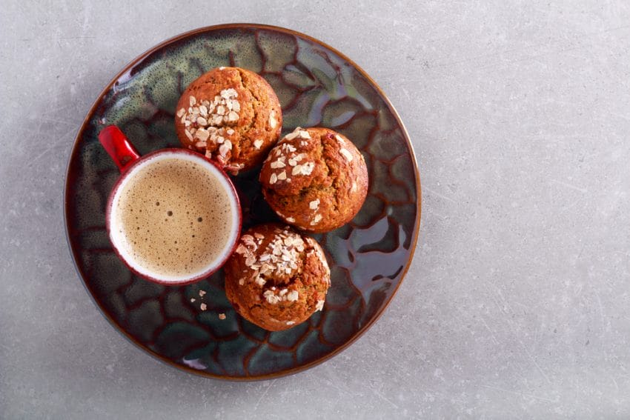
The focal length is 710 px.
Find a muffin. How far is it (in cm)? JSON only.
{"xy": [276, 277], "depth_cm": 44.2}
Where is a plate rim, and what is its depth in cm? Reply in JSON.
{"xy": [365, 325], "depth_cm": 48.9}
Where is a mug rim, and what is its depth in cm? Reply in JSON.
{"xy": [231, 192], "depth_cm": 44.0}
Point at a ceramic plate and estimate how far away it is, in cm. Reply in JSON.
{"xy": [347, 247], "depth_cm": 49.3}
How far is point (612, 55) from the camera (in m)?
0.56
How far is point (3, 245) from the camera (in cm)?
52.9
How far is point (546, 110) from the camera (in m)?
0.55
